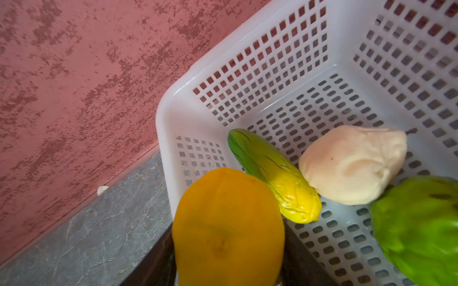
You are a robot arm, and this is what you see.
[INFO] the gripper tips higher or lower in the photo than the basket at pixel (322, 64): Lower.
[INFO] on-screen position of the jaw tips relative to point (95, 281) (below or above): Above.
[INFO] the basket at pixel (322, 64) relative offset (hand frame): Right: 13.1 cm, up: 7.4 cm and forward: 17.0 cm.
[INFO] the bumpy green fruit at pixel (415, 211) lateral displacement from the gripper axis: Right: 12.7 cm.
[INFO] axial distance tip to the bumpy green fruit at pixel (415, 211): 1.1 cm.
